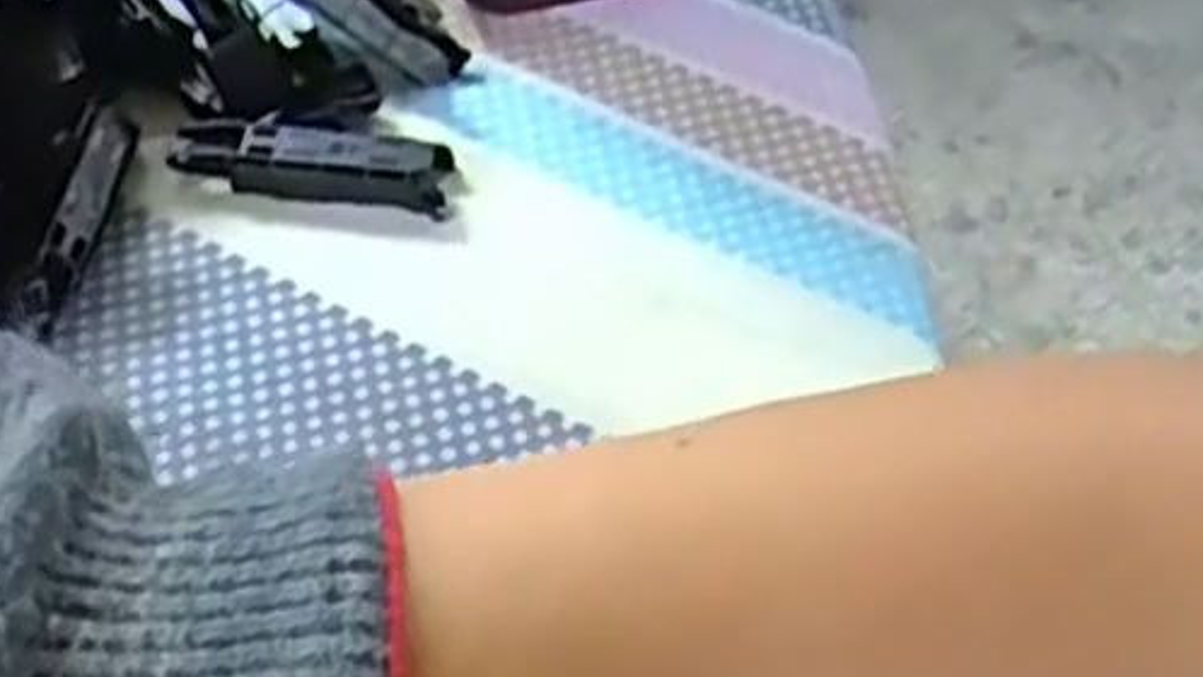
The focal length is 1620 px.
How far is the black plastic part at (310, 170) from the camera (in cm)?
37.3
